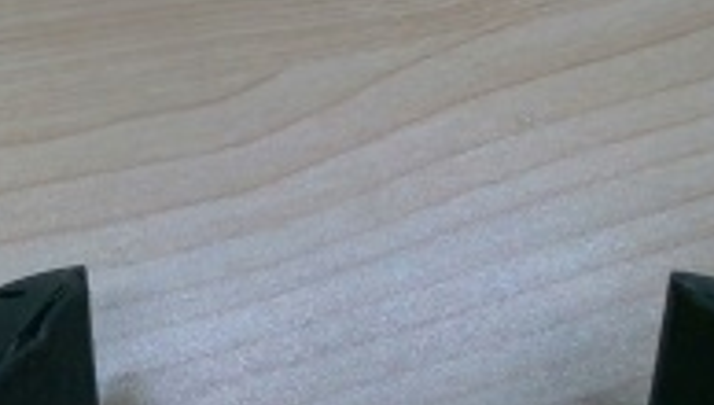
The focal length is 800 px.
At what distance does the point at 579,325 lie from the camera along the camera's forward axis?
0.382ft

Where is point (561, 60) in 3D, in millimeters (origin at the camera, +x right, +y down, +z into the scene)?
(35, -24, 144)

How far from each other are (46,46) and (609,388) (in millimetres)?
107

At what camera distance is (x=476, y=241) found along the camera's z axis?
12.3cm

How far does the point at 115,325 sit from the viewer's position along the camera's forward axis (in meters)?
0.111

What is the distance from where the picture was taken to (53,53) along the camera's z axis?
0.452ft

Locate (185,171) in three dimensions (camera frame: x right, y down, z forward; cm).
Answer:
(-2.7, -0.5, 12.6)

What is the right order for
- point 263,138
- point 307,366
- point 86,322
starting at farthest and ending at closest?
1. point 263,138
2. point 307,366
3. point 86,322

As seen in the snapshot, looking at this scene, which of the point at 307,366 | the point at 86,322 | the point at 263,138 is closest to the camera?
the point at 86,322

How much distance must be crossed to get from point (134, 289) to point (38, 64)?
0.048 m

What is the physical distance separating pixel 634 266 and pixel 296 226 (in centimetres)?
5.1

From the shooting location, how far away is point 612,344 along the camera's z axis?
115 mm

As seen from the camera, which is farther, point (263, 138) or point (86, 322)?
point (263, 138)

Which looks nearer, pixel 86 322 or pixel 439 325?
pixel 86 322

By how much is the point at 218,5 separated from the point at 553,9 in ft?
0.199

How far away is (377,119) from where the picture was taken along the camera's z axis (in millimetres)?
135

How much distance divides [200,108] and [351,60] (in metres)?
0.028

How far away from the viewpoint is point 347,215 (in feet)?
0.407

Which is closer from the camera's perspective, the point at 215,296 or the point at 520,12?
the point at 215,296

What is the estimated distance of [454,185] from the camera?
0.421 feet

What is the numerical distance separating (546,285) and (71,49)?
0.089m

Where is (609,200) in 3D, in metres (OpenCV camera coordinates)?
(0.039, 0.000, 0.129)

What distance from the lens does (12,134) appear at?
0.128m
